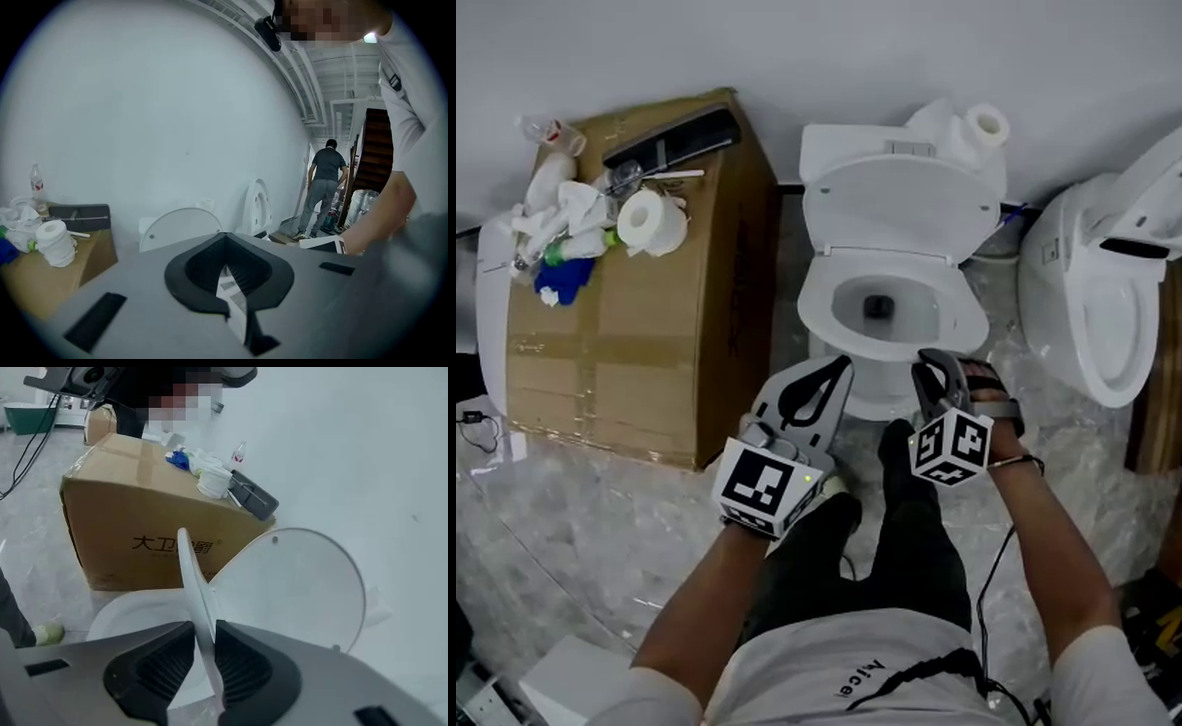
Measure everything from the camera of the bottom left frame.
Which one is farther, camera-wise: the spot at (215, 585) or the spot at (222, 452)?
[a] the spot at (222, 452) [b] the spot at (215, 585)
a

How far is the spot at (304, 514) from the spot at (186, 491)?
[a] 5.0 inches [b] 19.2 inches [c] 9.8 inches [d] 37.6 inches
b

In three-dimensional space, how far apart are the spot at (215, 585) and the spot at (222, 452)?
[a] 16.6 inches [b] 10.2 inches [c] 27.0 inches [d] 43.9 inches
d

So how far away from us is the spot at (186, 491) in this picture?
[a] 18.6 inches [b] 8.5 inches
a

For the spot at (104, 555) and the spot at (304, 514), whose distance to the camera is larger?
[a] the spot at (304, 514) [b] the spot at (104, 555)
a

